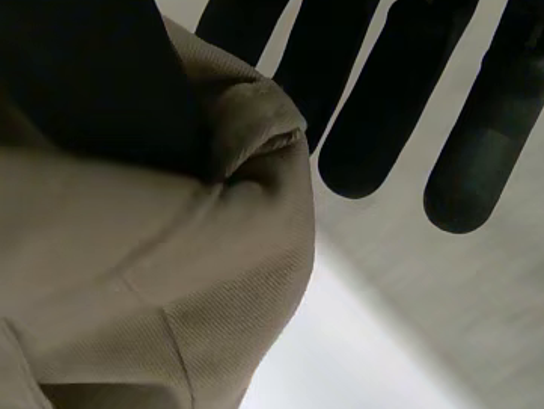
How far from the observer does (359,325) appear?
0.596m

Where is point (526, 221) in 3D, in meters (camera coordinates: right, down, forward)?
(0.260, 0.017, 0.601)

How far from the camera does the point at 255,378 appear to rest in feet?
1.235

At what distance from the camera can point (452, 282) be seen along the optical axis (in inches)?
24.79

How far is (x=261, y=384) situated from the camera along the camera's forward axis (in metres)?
0.377

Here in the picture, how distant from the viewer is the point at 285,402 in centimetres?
38.3

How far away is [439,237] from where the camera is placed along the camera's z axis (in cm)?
62.9

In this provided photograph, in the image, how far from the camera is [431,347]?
644 millimetres

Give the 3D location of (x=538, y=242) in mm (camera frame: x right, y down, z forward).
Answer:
(272, 38, 600)

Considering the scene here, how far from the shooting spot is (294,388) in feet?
1.323

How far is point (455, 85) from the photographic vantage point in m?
0.607

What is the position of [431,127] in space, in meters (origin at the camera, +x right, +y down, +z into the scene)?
(0.167, -0.080, 0.619)
